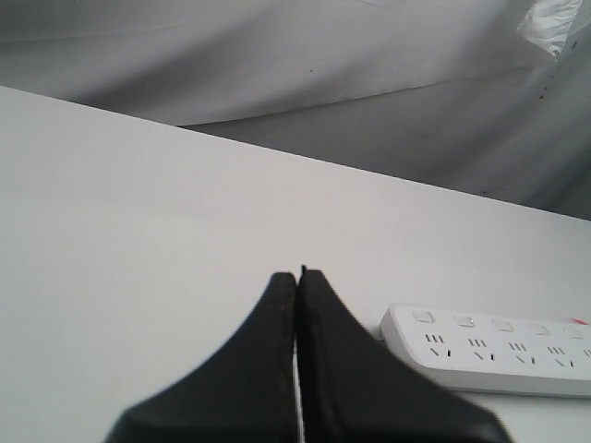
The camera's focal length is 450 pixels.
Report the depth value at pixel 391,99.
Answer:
986 millimetres.
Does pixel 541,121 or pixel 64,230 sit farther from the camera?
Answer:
Pixel 541,121.
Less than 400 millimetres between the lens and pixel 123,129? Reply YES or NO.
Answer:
NO.
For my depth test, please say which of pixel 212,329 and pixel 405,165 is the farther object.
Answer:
Pixel 405,165.
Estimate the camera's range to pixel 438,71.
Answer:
970 millimetres.
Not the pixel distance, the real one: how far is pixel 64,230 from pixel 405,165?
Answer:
839 millimetres.
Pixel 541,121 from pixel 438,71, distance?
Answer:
309 millimetres.
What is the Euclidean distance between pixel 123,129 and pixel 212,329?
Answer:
345 millimetres.
